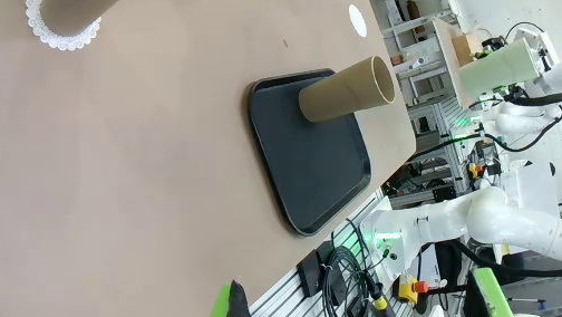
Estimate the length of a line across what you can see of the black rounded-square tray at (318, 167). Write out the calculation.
Real size ≈ 26.5 cm
Edges: (285, 76), (336, 212)
Size in pixels = √((336 - 285)² + (212 - 76)²) = 145 px
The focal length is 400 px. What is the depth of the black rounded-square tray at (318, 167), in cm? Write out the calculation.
Depth = focal length × real size / size in pixels = 400 × 26.5 / 145 = 73.1 cm
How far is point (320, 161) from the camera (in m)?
0.744
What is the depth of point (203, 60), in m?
0.542
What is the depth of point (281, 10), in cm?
74.7
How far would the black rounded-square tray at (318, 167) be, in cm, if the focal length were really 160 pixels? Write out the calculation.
Depth = focal length × real size / size in pixels = 160 × 26.5 / 145 = 29.2 cm
